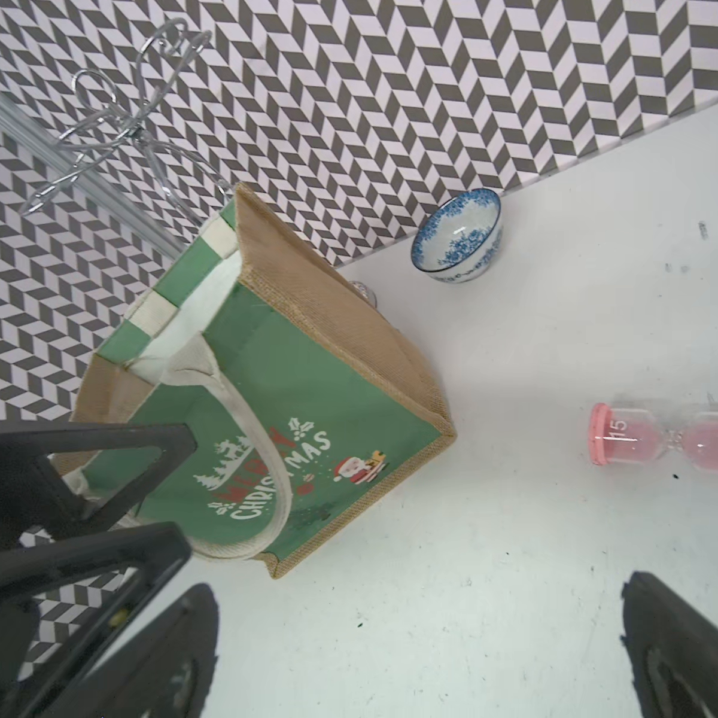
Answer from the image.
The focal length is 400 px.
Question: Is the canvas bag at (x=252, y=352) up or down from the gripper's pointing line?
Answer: Down.

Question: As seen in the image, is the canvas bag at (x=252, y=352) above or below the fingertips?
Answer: Above.

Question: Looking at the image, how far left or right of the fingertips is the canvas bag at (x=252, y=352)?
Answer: 0.101 metres left.

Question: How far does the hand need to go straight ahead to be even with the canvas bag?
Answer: 0.190 metres.

